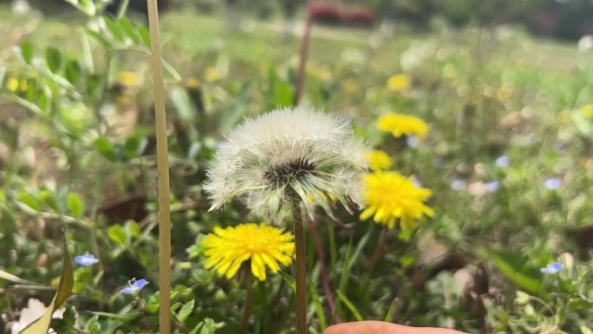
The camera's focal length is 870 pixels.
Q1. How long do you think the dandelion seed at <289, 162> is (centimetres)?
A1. 5.1 cm

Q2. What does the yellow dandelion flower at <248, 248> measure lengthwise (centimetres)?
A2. 3.3 cm

